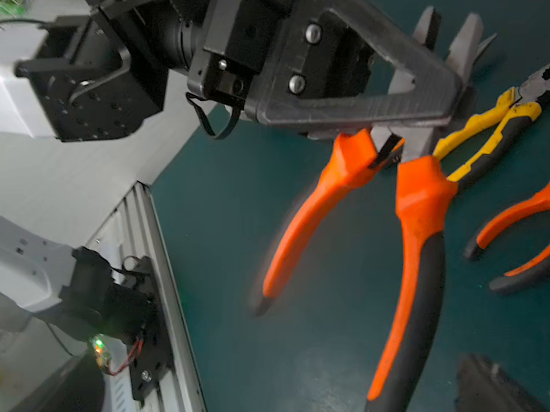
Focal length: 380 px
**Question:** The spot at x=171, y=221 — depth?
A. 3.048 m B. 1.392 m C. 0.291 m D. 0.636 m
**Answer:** D

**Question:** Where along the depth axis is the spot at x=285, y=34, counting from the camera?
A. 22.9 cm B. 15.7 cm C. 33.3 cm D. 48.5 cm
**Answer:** B

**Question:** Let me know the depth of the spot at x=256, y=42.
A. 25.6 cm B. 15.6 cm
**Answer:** B

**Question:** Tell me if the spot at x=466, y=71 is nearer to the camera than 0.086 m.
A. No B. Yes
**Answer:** A

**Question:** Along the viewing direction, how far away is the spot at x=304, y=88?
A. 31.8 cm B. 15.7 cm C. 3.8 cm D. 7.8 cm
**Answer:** B

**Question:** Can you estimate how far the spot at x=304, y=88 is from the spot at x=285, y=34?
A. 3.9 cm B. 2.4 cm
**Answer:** B

